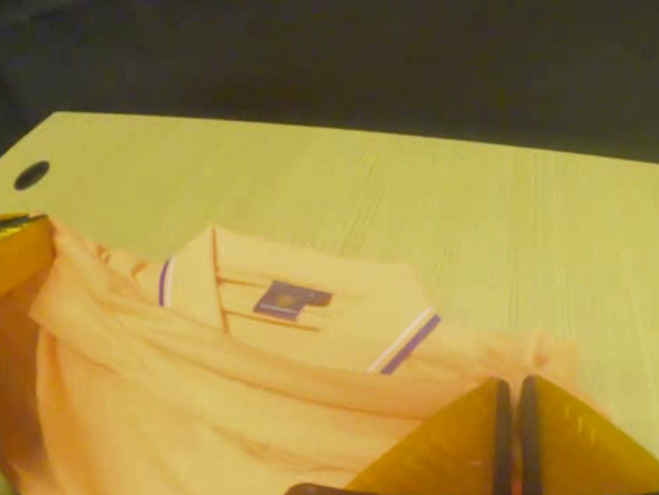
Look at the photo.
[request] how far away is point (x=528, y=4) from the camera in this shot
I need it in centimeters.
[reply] 27.0 cm
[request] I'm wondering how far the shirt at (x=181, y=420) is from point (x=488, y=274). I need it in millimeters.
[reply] 198 mm
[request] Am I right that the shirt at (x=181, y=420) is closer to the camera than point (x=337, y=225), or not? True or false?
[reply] true
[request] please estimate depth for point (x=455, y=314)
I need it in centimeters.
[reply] 23.0 cm
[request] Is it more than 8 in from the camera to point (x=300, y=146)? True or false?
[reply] true
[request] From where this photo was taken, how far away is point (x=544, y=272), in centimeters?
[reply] 23.7 cm
